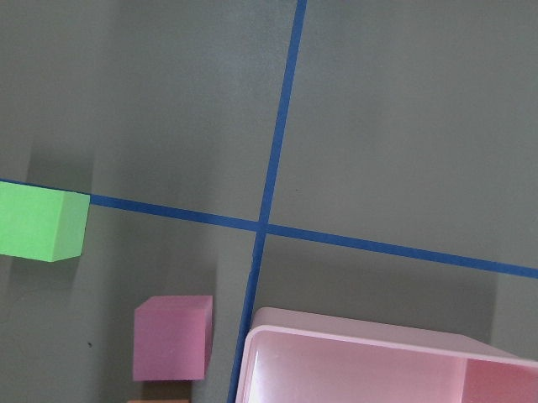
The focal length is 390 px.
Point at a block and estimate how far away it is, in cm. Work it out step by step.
Pixel: (42, 220)
Edges: (35, 258), (45, 189)
Span in pixels = sqrt((45 - 35)^2 + (258 - 189)^2) = 70 px
Physical span ≈ 5.9 cm
Distance = focal length * physical span / span in pixels = 390 * 5.9 / 70 = 32.9 cm
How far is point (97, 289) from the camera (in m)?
0.386
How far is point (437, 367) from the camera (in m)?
0.402
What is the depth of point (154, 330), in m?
0.321
